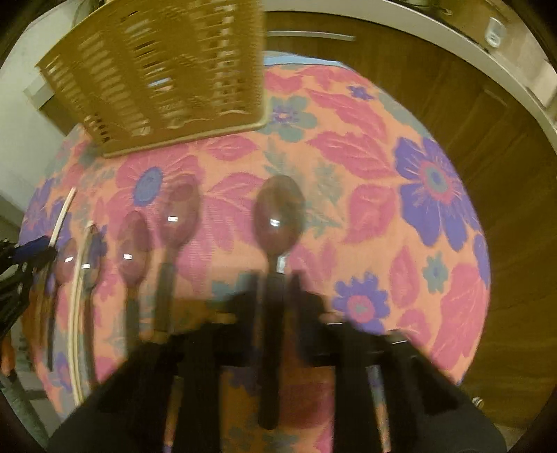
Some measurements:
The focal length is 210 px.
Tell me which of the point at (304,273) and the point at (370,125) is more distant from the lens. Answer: The point at (370,125)
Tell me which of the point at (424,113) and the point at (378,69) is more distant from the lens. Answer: The point at (424,113)
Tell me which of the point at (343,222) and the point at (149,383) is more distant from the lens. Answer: The point at (343,222)
